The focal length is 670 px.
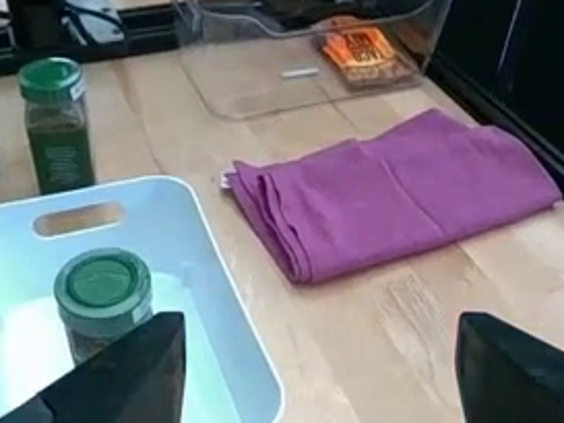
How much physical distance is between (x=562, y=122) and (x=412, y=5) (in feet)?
4.75

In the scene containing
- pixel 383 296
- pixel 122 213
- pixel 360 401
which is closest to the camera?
pixel 360 401

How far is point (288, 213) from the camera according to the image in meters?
0.49

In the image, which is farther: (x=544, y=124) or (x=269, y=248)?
(x=544, y=124)

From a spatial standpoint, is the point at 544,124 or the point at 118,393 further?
the point at 544,124

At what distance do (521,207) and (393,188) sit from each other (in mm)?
100

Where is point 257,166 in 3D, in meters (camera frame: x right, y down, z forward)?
(-0.021, -0.036, 0.539)

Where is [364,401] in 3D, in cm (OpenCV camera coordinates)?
(4.9, 11.4, 40.2)

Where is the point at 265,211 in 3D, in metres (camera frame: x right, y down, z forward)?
(-0.013, 0.000, 0.498)

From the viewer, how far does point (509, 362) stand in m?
0.09

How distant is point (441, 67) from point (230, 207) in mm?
291

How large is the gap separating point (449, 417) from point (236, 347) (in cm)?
13.6

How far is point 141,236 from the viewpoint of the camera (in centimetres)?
43.8

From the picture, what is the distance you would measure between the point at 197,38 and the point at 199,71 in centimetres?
3.8

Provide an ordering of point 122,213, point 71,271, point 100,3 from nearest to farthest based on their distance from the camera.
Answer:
1. point 71,271
2. point 122,213
3. point 100,3

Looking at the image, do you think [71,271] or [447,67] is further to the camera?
[447,67]

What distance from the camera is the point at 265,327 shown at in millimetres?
439

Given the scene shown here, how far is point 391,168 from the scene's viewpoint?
55.3cm

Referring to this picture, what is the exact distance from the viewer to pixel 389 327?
44.6 centimetres

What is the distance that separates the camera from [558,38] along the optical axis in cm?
174.7

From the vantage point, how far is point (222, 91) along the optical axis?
2.059 feet

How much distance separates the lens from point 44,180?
49.2cm

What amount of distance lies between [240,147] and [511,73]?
1.38 m
